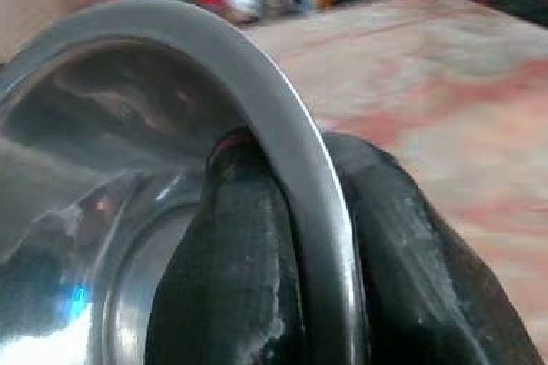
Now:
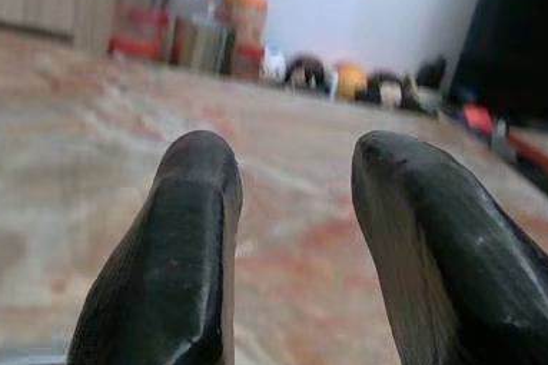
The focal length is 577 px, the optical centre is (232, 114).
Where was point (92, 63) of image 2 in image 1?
hidden
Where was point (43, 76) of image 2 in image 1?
hidden
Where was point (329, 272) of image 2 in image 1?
hidden
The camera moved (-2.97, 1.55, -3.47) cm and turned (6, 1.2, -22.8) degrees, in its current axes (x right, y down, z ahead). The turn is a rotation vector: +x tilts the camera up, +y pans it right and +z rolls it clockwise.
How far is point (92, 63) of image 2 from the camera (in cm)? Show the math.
In image 1: hidden, so can't triangulate
Depth by eye ≈ 79.7 cm
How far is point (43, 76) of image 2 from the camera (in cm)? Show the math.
In image 1: hidden, so can't triangulate
Depth by eye ≈ 72.0 cm
